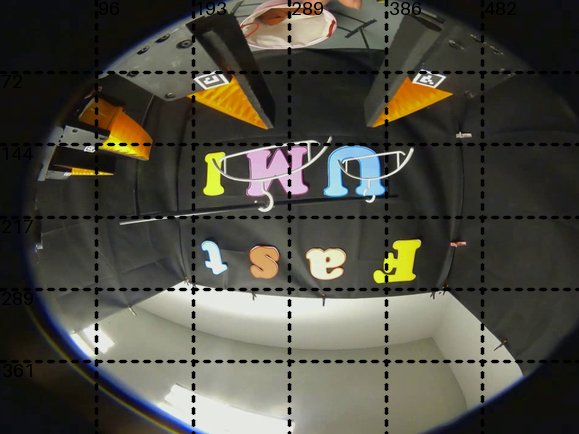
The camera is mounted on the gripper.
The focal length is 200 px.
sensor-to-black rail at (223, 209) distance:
19.6 inches.
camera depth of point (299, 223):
43.2 inches.
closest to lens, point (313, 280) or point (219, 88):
Point (219, 88).
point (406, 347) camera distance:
54.9 inches.
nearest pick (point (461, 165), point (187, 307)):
Point (461, 165).
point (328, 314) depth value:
60.8 inches.
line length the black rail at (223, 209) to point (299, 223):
25.5 inches.
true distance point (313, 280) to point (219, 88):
48.5 inches.
